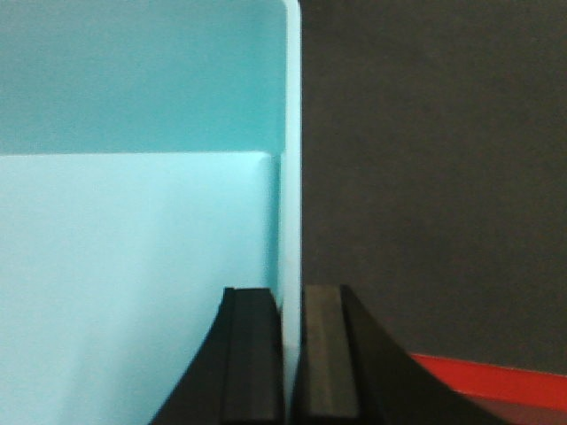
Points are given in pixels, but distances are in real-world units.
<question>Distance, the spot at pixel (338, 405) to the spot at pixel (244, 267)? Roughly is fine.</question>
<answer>5 inches</answer>
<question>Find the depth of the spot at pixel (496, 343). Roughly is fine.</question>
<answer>17 inches</answer>
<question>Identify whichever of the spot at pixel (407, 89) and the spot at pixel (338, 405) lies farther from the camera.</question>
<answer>the spot at pixel (407, 89)</answer>
